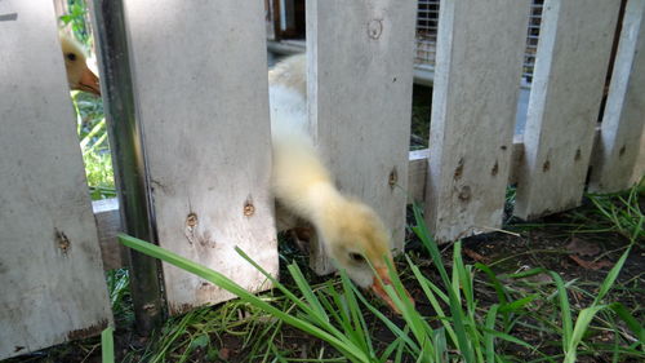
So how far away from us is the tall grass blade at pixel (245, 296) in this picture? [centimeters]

58.5 centimeters.

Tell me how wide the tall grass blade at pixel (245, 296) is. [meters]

0.006 meters.

